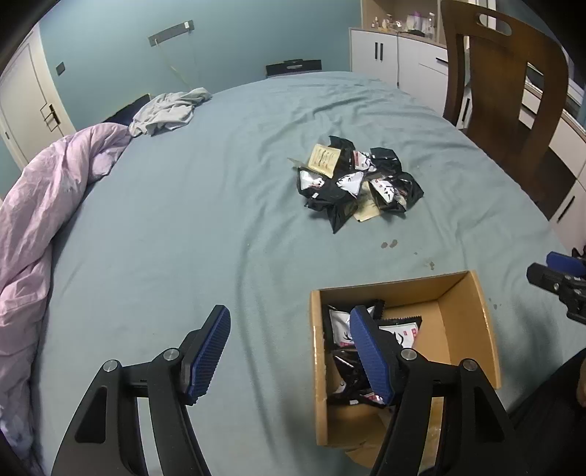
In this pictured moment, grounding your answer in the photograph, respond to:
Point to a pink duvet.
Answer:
(40,205)

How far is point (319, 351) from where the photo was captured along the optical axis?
0.156 m

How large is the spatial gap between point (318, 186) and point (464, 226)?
0.245 m

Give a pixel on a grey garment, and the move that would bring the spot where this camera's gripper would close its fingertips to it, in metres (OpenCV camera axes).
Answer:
(169, 110), offset (-0.415, -0.510, 0.449)

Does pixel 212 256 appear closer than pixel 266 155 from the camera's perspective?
Yes

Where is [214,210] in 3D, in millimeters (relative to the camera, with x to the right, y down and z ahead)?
(-122, -63, 343)

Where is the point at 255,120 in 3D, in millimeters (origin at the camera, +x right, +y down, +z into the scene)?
(-93, -334, 511)

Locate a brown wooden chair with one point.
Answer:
(513, 92)

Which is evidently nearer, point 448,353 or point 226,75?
point 448,353

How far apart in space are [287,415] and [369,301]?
0.471 feet

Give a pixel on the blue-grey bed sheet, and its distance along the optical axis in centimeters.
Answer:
[205,205], 35.2 centimeters

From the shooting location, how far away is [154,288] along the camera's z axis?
276mm

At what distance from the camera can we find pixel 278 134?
1.478ft

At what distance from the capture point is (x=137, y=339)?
235 millimetres

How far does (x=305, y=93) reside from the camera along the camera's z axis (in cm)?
60.0

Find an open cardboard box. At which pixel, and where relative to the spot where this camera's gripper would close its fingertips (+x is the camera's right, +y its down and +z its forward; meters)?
[469, 311], offset (0.185, 0.029, 0.044)

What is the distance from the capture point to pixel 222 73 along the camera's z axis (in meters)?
1.234

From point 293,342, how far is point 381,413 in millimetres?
127

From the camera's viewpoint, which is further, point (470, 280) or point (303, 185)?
point (303, 185)

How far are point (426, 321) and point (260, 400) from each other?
20.7cm

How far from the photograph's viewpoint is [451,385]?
56 millimetres

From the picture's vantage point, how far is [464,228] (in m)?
0.280
